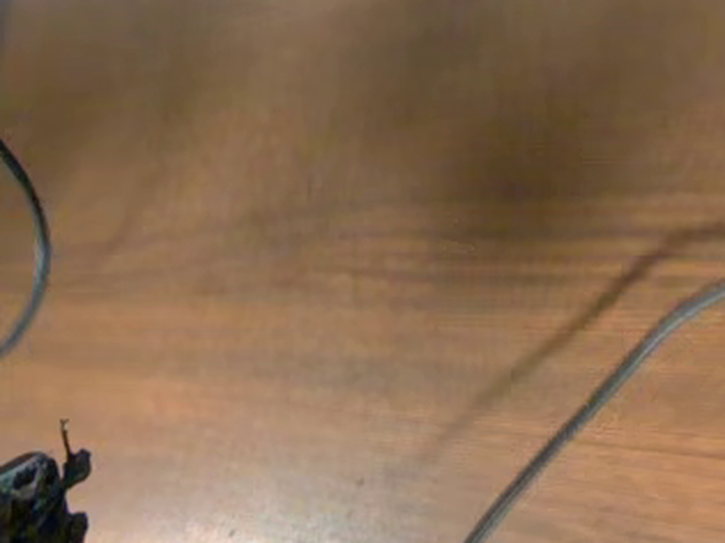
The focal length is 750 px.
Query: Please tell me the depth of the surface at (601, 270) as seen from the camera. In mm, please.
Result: Its depth is about 319 millimetres.
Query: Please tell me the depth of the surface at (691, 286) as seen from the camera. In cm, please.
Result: 29.3 centimetres from the camera.
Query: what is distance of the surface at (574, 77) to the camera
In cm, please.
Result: 34.2 centimetres.
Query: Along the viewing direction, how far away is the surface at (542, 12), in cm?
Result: It's 35.9 centimetres away.
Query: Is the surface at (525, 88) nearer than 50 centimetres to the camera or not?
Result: Yep.
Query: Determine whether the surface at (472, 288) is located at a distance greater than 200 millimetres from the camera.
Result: Yep.
